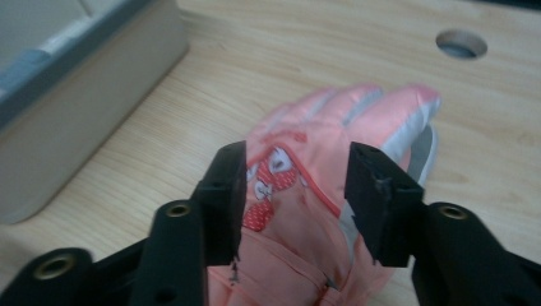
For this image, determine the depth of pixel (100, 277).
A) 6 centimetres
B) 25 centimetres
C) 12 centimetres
A
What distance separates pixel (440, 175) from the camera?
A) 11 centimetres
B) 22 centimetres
B
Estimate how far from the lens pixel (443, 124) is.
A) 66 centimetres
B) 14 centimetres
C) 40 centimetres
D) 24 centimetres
D
